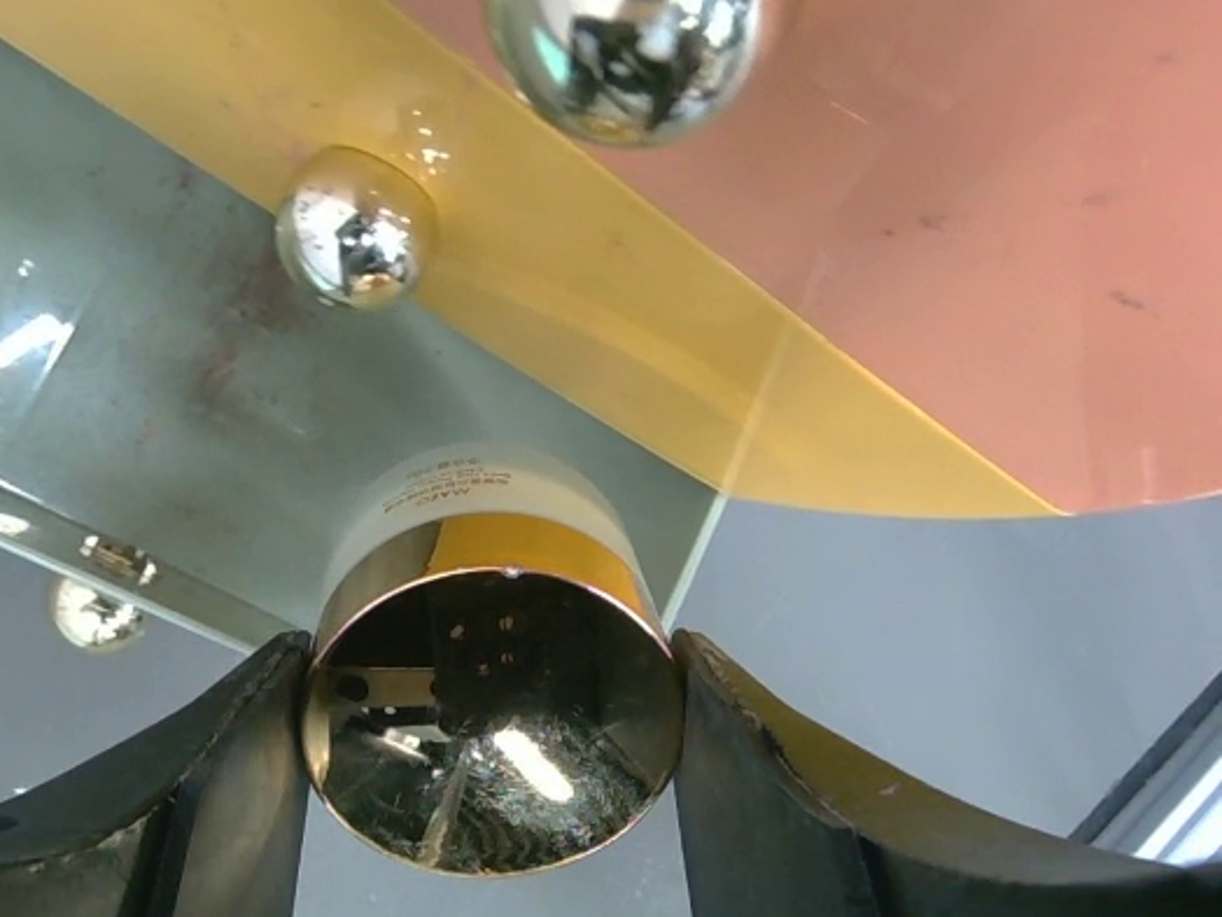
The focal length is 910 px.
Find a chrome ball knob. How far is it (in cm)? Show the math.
Position in the image: (355, 222)
Edges: (286, 197), (418, 262)
Span in the image = √((418 − 286)² + (262 − 197)²) = 147 px
Actual span ≈ 2.1 cm
Depth = focal length × actual span / span in the image = 910 × 2.1 / 147 = 13.0 cm
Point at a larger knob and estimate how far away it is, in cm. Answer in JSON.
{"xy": [628, 33], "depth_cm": 6.1}
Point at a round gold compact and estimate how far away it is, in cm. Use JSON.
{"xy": [493, 759], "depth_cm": 12.8}
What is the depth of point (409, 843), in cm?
13.1
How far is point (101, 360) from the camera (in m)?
0.244
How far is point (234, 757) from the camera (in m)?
0.098
